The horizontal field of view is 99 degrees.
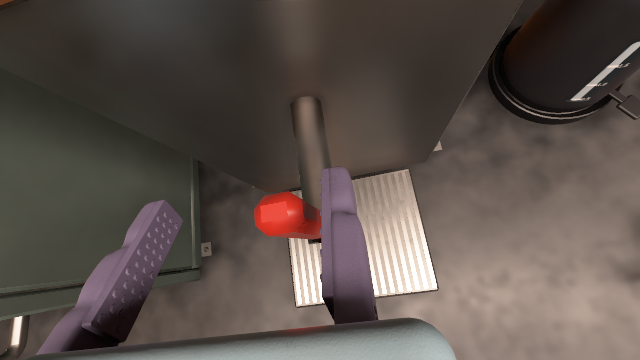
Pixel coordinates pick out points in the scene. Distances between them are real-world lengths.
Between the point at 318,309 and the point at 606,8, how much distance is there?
510 mm

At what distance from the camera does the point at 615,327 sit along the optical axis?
0.36 meters

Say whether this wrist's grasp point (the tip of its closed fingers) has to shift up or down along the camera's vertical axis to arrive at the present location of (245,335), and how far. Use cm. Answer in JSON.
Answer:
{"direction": "down", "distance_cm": 3.2}

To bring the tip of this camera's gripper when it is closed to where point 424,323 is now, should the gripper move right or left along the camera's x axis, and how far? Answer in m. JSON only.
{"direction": "right", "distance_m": 0.019}

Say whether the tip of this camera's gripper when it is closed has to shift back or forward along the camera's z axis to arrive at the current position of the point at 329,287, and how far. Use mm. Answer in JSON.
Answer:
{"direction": "back", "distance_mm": 45}

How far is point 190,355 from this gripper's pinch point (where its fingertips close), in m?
0.08

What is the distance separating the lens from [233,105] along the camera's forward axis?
0.21 meters

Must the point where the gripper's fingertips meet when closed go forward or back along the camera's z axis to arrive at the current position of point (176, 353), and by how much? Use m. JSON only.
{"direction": "back", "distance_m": 0.062}

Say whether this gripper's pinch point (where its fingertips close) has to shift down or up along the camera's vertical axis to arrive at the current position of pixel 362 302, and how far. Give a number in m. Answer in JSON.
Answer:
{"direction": "down", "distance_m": 0.029}

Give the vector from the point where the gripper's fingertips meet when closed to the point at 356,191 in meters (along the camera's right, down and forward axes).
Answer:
(0.059, 0.018, 0.331)

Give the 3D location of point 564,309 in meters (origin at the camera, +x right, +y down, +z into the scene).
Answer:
(0.337, 0.178, 0.376)

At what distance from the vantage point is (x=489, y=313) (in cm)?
39.3

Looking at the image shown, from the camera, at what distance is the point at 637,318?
1.177ft

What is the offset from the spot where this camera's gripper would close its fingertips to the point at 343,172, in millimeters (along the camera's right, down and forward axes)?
(8, -4, -10)

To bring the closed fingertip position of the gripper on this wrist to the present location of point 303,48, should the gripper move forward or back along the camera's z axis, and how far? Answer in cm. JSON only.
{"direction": "forward", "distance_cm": 4.3}

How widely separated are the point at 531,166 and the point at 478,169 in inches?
2.97

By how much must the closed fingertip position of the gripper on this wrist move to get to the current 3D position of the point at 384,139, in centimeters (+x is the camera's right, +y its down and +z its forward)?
(7.5, -4.9, 20.4)

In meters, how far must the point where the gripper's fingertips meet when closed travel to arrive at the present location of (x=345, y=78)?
0.11

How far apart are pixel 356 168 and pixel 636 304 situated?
1.349 feet

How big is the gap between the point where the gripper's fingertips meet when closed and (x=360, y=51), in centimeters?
10.0
